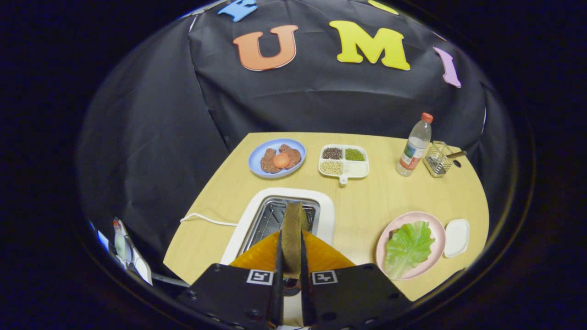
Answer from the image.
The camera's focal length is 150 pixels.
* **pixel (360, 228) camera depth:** 28.7 cm.
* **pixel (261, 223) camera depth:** 16.8 cm.
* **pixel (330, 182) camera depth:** 40.6 cm.
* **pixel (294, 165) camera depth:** 45.2 cm.
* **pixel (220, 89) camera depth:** 57.8 cm.
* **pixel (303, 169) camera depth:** 46.1 cm.
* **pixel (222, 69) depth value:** 48.8 cm.
